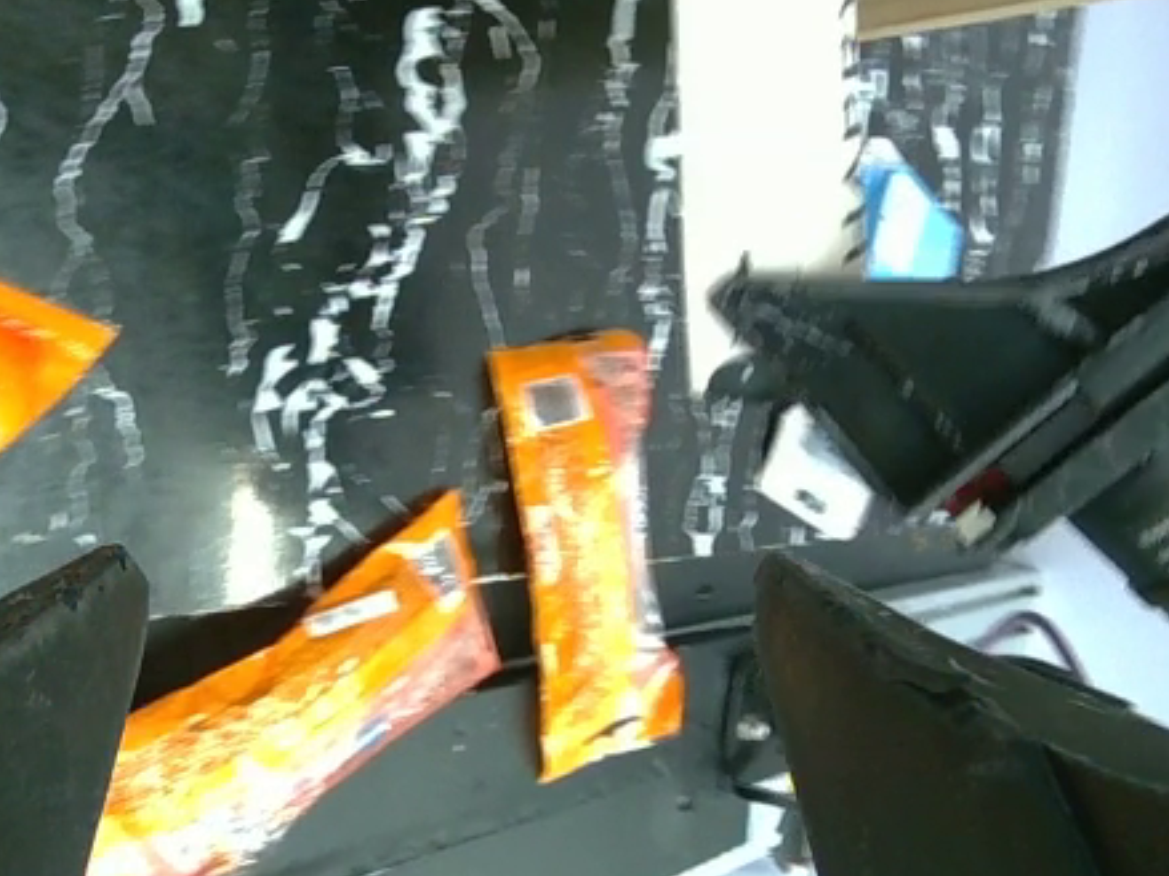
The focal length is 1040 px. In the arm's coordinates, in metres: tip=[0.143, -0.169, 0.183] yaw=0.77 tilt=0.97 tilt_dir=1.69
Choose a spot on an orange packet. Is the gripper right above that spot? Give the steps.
Orange packet: pixel (576, 398)
Spot straight below the gripper: (27, 432)
Gap right in the image ≈ 0.198 m
Gap up in the image ≈ -0.001 m
Image right, in the arm's axes = (cos(yaw), sin(yaw)) = (cos(0.77), sin(0.77)) = (0.718, 0.696)
Image up, in the arm's axes = (-sin(yaw), cos(yaw)) = (-0.696, 0.718)
Move = gap right × image right + gap up × image up = 0.198 × (0.718, 0.696) + (-0.001) × (-0.696, 0.718) = (0.143, 0.137) m
New position = tip + move = (0.143, -0.169) + (0.143, 0.137) = (0.286, -0.032) m
Length of the move = √(0.143² + 0.137²) = 0.198 m
Lined up (within 0.02 m)? 0.198 ≥ 0.02, so no
